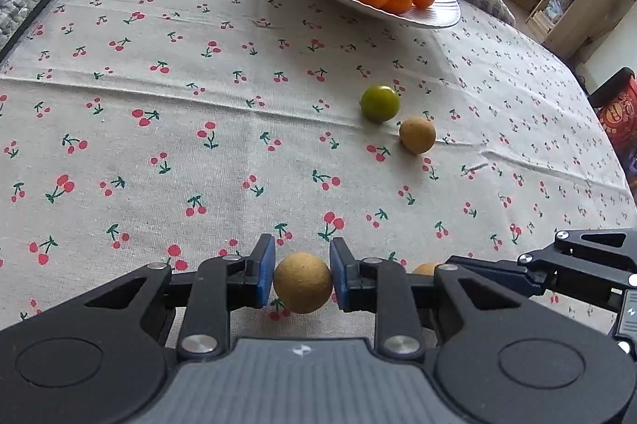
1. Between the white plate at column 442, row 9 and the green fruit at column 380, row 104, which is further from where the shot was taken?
The white plate.
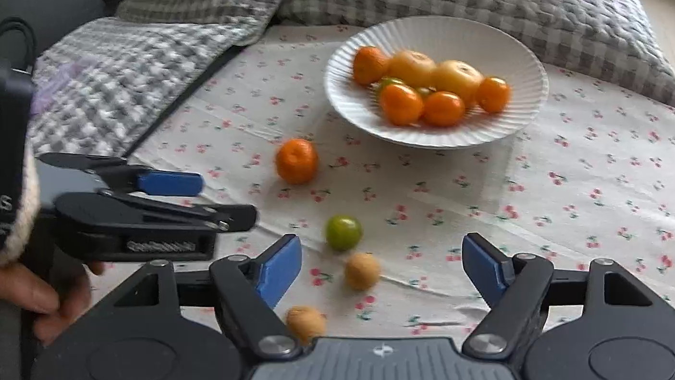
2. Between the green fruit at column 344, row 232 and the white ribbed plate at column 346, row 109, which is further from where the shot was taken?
The white ribbed plate.
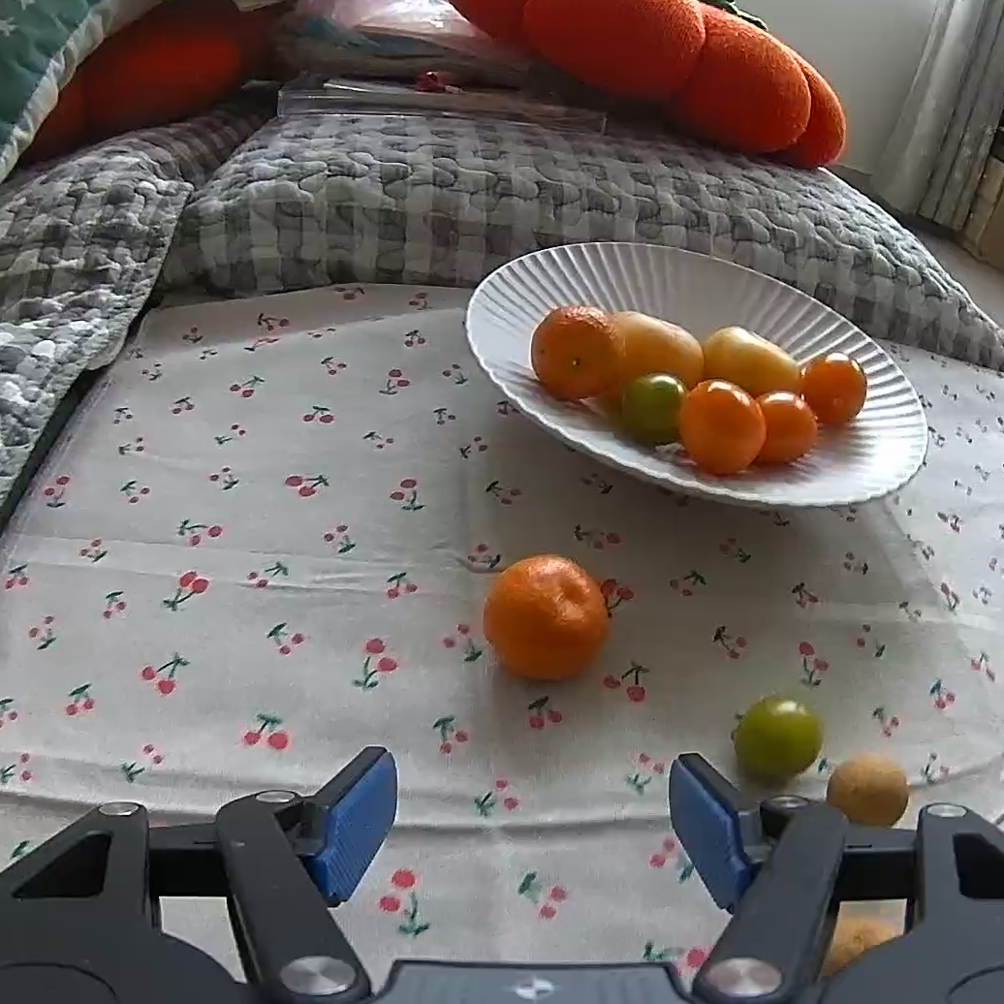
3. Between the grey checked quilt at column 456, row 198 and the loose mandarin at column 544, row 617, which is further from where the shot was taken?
The grey checked quilt.
